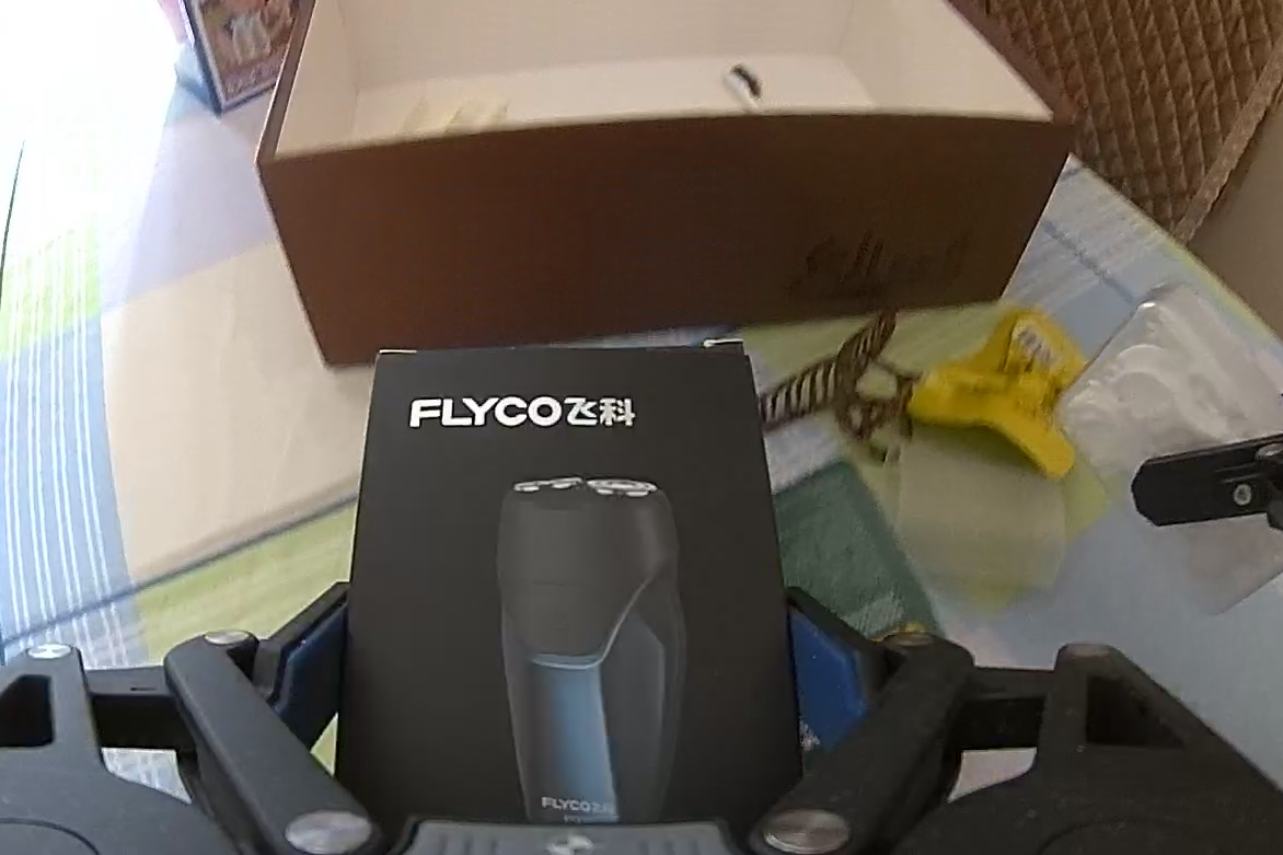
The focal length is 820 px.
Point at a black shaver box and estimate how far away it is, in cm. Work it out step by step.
Pixel: (570, 599)
Opposite edges: (350, 588), (783, 588)
Size in the image = 783 - 350 = 433 px
True size ≈ 7.5 cm
Depth = focal length × true size / size in the image = 820 × 7.5 / 433 = 14.2 cm
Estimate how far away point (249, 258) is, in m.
0.41
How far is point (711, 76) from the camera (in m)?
0.51
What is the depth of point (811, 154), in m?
0.30
